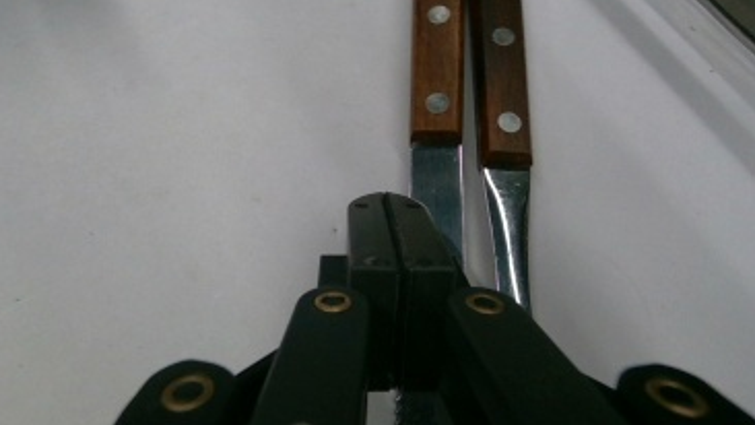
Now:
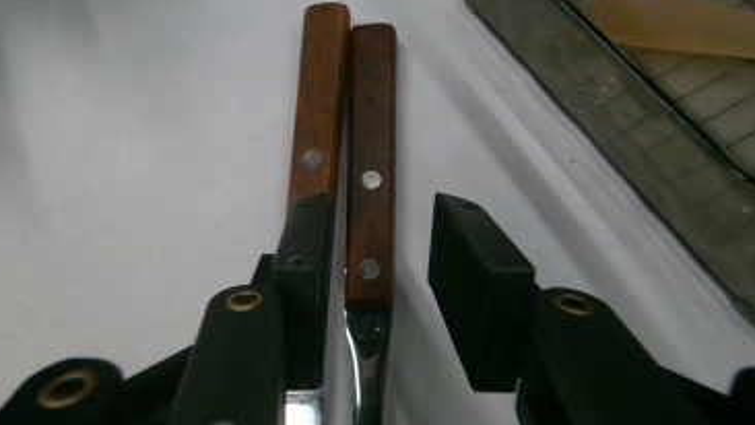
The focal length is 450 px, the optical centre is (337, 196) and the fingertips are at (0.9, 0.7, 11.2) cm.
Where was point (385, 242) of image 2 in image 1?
[522, 97]
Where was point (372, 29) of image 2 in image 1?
out of view
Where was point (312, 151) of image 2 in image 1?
[438, 7]
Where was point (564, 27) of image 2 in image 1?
out of view
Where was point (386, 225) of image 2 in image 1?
[523, 80]
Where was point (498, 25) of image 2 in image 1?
out of view
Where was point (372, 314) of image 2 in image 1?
[511, 170]
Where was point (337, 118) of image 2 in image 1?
out of view
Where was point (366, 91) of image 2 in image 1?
out of view
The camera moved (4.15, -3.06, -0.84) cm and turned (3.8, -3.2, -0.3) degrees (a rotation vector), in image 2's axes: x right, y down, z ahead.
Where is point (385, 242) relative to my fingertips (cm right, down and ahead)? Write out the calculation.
Match in image 1: (522, 97)
Lens distortion: small
Corrected for the turn = (522, 97) rotated by (-3.8, 3.2, 0.3) degrees = (550, 127)
Parallax in x = 550 - 385 = 165 px
Pixels from centre = 550 - 337 = 213 px
Depth = (focal length · move right - pixels from centre · move ahead) / parallax = (450 · 4.15 - 213 · (-0.84)) / 165 = (1867.5 - (-178.92)) / 165 = 2046.42 / 165 = 12.4 cm
Right of the camera = (x - centre x) · depth / focal length = (385 - 337) · 12.4 / 450 = 1.3 cm
Down from the camera = (y - centre y) · depth / focal length = (242 - 196) · 12.4 / 450 = 1.3 cm
From the fingertips = (right, down, depth) - fingertips = (1.3, 1.3, 12.4) - (0.9, 0.7, 11.2) = (0.4, 0.6, 1.2) cm
Between the fingers? maybe
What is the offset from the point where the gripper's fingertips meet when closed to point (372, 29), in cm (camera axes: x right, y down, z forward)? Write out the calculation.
Match in image 1: out of view, so can't triangulate
Depth by eye ≈ 15.4 cm
Right of the camera = (x - centre x) · depth / focal length = (372 - 337) · 15.4 / 450 = 1.2 cm
Down from the camera = (y - centre y) · depth / focal length = (29 - 196) · 15.4 / 450 = -5.7 cm
From the fingertips = (right, down, depth) - fingertips = (1.2, -5.7, 15.4) - (0.9, 0.7, 11.2) = (0.3, -6.4, 4.2) cm
Between the fingers? no
